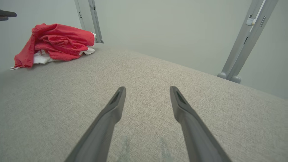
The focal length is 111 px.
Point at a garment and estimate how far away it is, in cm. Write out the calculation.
Pixel: (56, 43)
Edge pixels: (48, 24), (55, 61)
Span in the image = √((55 - 48)² + (61 - 24)²) = 38 px
True span ≈ 10.6 cm
Depth = focal length × true span / span in the image = 111 × 10.6 / 38 = 31.0 cm
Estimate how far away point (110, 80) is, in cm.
26.4
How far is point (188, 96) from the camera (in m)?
0.221
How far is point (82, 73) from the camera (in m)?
0.289
